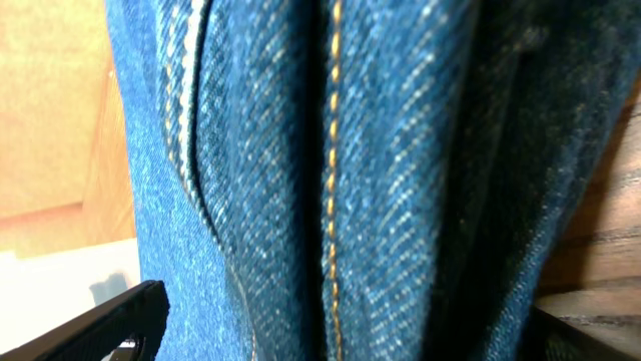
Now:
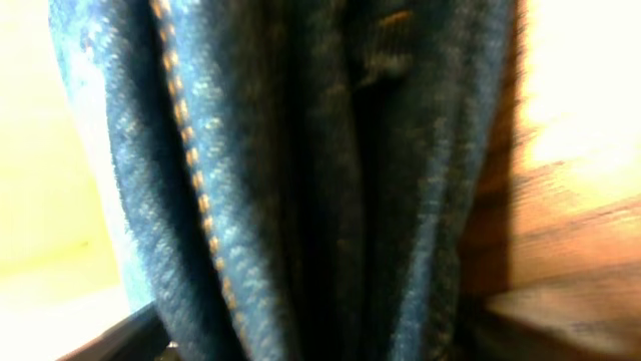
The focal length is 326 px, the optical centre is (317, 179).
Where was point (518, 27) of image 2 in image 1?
out of view
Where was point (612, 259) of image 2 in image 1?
out of view
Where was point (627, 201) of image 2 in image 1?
out of view
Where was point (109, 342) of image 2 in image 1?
on the gripper
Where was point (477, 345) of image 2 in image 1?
on the gripper
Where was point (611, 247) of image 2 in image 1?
out of view
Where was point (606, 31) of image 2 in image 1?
out of view
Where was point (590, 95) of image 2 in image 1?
out of view
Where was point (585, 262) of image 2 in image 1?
out of view
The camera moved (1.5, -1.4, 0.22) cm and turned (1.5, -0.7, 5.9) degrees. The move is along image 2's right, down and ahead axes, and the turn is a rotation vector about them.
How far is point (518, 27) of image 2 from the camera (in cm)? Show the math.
Same point in image 1: out of view, so can't triangulate
Depth by eye ≈ 6.1 cm
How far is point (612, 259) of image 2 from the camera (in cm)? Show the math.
Same point in image 1: out of view, so can't triangulate
Depth by eye ≈ 6.0 cm
